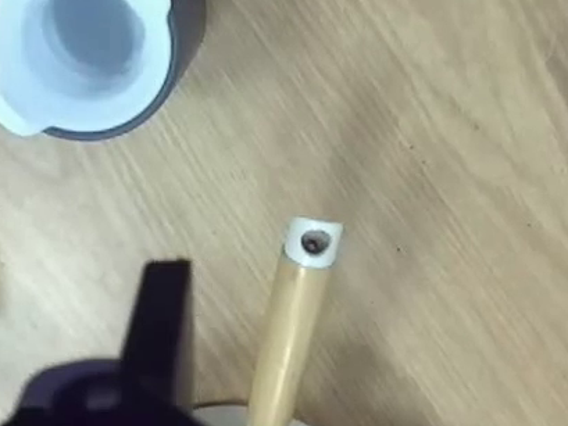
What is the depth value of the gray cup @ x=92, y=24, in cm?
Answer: 49.3 centimeters
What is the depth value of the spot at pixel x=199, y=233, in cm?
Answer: 55.3 centimeters
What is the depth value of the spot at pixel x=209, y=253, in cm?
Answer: 55.7 centimeters
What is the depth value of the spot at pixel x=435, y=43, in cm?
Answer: 51.1 centimeters
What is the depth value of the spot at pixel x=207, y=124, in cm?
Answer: 53.0 centimeters
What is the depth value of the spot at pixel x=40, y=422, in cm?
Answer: 11.5 centimeters
